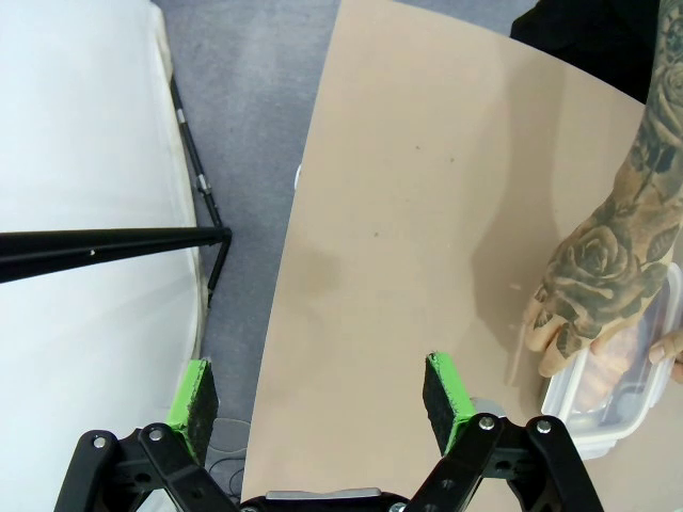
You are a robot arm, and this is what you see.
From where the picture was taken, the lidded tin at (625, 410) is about 32.7 centimeters away.
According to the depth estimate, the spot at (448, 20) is 31.9 centimeters from the camera.
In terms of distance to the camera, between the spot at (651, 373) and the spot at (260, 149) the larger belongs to the spot at (260, 149).
